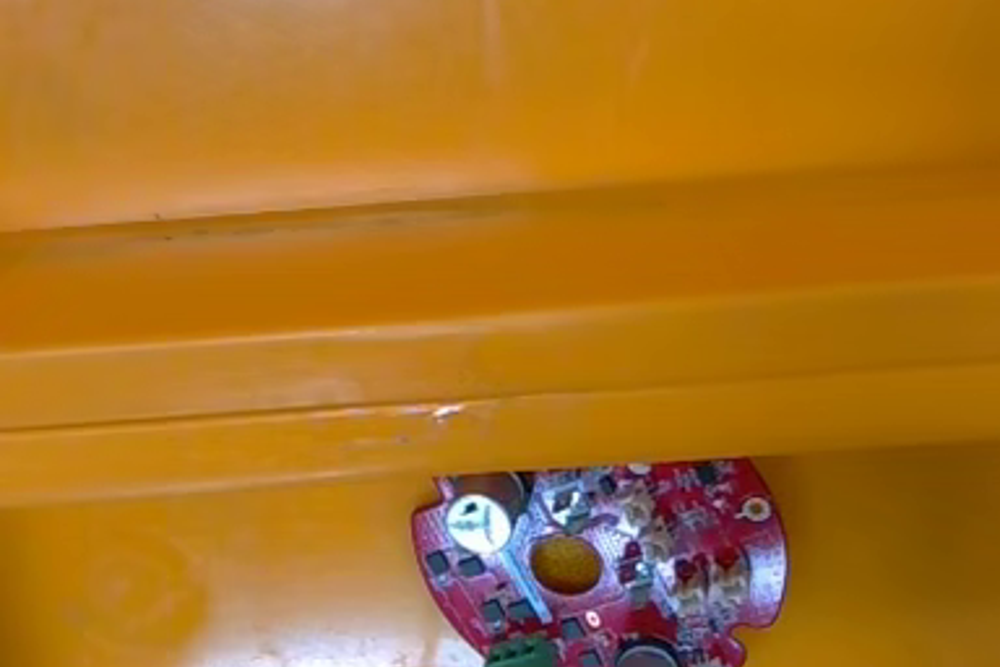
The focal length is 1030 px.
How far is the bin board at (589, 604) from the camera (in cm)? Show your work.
Actual size ≈ 8.7 cm
Edges: (443, 614), (786, 592)
Size in the image = √((786 − 443)² + (614 − 592)²) = 344 px
Distance = focal length × actual size / size in the image = 1030 × 8.7 / 344 = 26.0 cm
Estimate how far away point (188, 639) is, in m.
0.27
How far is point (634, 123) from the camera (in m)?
0.23
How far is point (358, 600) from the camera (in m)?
0.26
